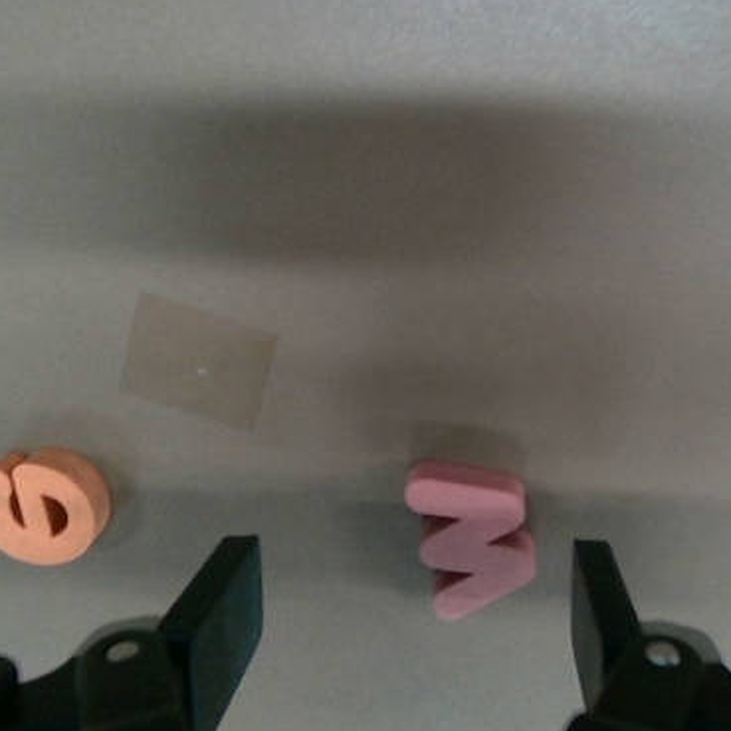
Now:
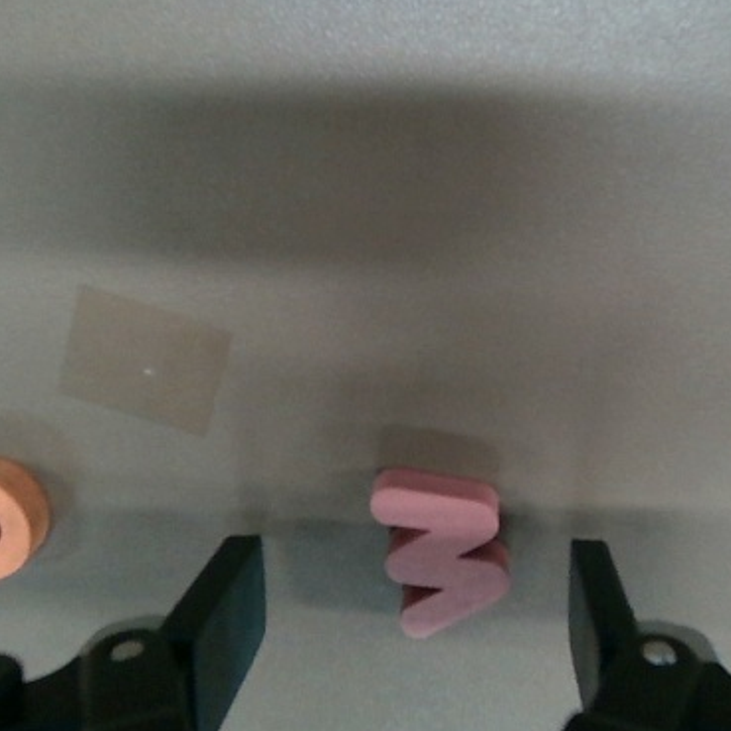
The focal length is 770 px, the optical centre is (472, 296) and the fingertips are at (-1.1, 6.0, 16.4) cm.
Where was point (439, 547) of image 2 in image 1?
[469, 535]
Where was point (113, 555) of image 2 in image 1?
[169, 541]
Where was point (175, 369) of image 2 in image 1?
[226, 369]
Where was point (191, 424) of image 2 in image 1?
[240, 420]
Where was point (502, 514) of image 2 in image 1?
[528, 503]
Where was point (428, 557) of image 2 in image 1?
[459, 544]
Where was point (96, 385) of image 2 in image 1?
[154, 384]
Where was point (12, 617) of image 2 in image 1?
[75, 597]
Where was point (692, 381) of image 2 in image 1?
[705, 379]
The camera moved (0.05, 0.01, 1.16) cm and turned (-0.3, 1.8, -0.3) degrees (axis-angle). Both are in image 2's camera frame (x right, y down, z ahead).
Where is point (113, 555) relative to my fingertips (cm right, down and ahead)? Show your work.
In image 1: (169, 541)
Lens distortion: small
Without the rotation = (169, 541) rotated by (0.3, -1.8, 0.3) degrees = (140, 538)
Shift in x = 140 - 113 = 27 px
Pixels from centre = 140 - 472 = -332 px
Depth = (focal length · move right - pixels from centre · move ahead) / shift = (770 · 0.05 - (-332) · 1.16) / 27 = (38.5 - (-385.12)) / 27 = 423.62 / 27 = 15.7 cm
Right of the camera = (x - centre x) · depth / focal length = (113 - 472) · 15.7 / 770 = -7.3 cm
Down from the camera = (y - centre y) · depth / focal length = (555 - 296) · 15.7 / 770 = 5.3 cm
Offset = (right, down, depth) - fingertips = (-7.3, 5.3, 15.7) - (-1.1, 6.0, 16.4) = (-6.2, -0.7, -0.7) cm
Between the fingers? no
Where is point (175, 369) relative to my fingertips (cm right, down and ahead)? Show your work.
In image 1: (226, 369)
Lens distortion: small
Without the rotation = (226, 369) rotated by (0.3, -1.8, 0.3) degrees = (199, 364)
Shift in x = 199 - 175 = 24 px
Pixels from centre = 199 - 472 = -273 px
Depth = (focal length · move right - pixels from centre · move ahead) / shift = (770 · 0.05 - (-273) · 1.16) / 24 = (38.5 - (-316.68)) / 24 = 355.18 / 24 = 14.8 cm
Right of the camera = (x - centre x) · depth / focal length = (175 - 472) · 14.8 / 770 = -5.7 cm
Down from the camera = (y - centre y) · depth / focal length = (369 - 296) · 14.8 / 770 = 1.4 cm
Offset = (right, down, depth) - fingertips = (-5.7, 1.4, 14.8) - (-1.1, 6.0, 16.4) = (-4.6, -4.6, -1.6) cm
Between the fingers? no
